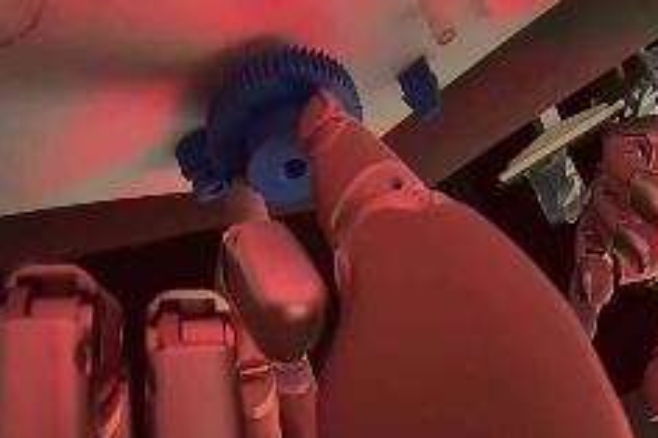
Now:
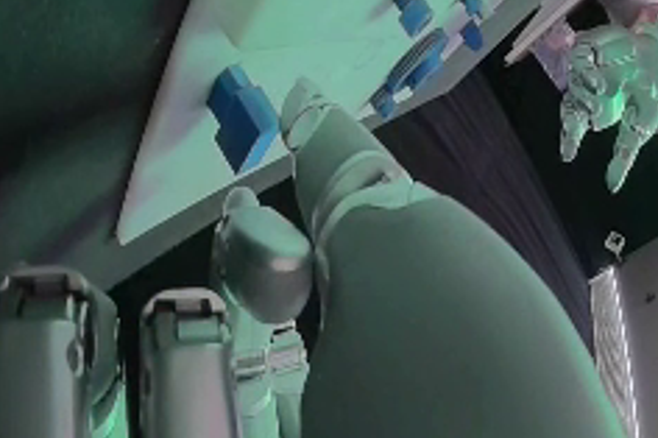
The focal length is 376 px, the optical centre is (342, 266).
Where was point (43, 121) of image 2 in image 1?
moved
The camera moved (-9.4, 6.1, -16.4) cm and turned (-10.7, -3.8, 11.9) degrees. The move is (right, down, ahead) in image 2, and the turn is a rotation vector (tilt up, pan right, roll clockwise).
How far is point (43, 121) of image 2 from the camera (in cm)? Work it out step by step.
Same point in image 1: it moved, so can't triangulate
Depth by eye ~ 7.7 cm
